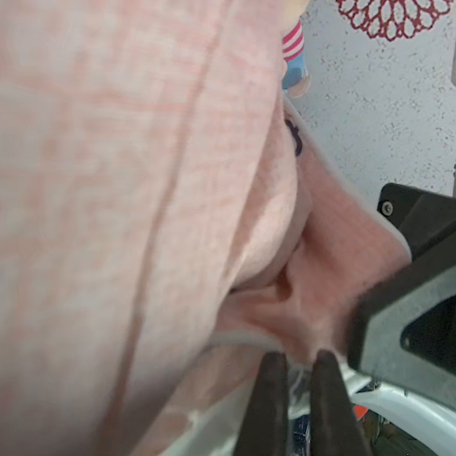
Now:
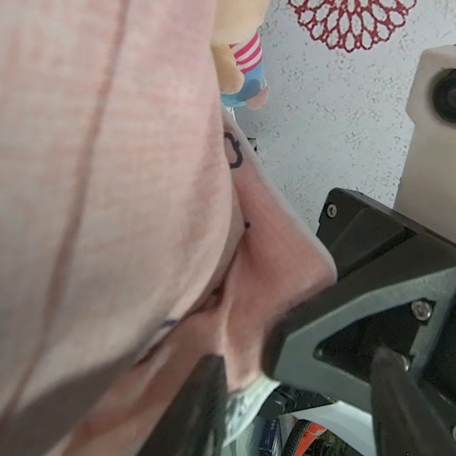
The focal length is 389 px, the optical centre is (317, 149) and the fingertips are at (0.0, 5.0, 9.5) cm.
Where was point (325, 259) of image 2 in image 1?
[396, 237]
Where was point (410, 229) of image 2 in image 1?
out of view
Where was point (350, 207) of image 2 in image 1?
[407, 198]
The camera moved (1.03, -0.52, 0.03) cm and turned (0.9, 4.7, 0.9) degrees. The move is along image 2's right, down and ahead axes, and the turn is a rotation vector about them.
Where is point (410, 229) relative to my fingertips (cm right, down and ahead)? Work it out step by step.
Same point in image 1: out of view, so can't triangulate
Depth ≈ 16.0 cm
Right of the camera ≈ 3.8 cm
Down from the camera ≈ 3.1 cm
From the fingertips = (right, down, depth) − fingertips = (3.8, 3.1, 16.0) − (0.0, 5.0, 9.5) = (3.8, -1.9, 6.5) cm
Would the fingertips close on that exact spot? no
